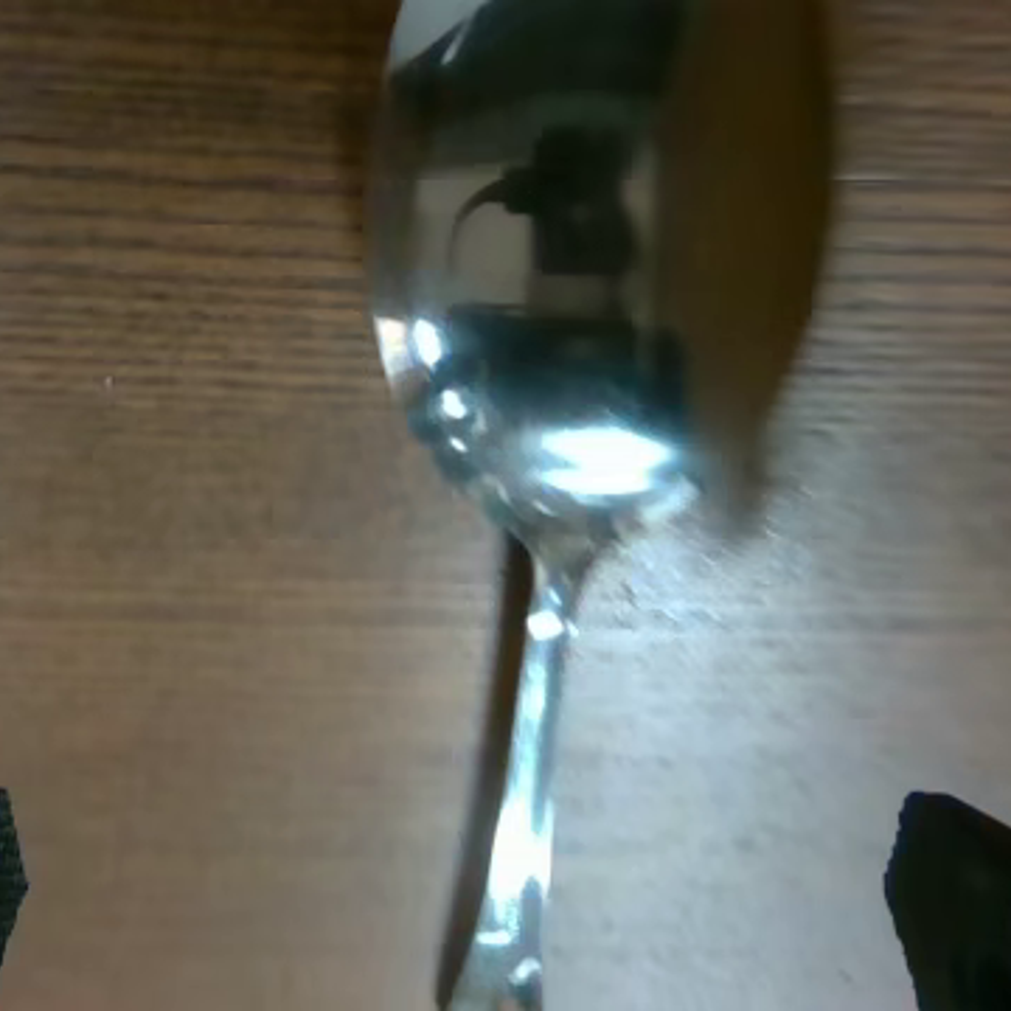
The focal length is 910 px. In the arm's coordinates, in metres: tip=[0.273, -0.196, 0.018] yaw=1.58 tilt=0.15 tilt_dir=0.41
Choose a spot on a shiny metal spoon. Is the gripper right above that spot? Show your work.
Shiny metal spoon: pixel (599, 251)
Going straight down, the gripper lands at: (431, 647)
Error right in the image ≈ 0.015 m
Error up in the image ≈ 0.054 m
Image right, in the arm's axes = (cos(yaw), sin(yaw)) = (cos(1.58), sin(1.58)) = (-0.009, 1.000)
Image up, in the arm's axes = (-sin(yaw), cos(yaw)) = (-1.000, -0.009)
Move = error right × image right + error up × image up = 0.015 × (-0.009, 1.000) + 0.054 × (-1.000, -0.009) = (-0.054, 0.015) m
Target = tip + move = (0.273, -0.196) + (-0.054, 0.015) = (0.219, -0.181) m
Distance to move = √((-0.054)² + 0.015²) = 0.056 m
Lined up (within 0.02 m)? 0.056 ≥ 0.02, so no
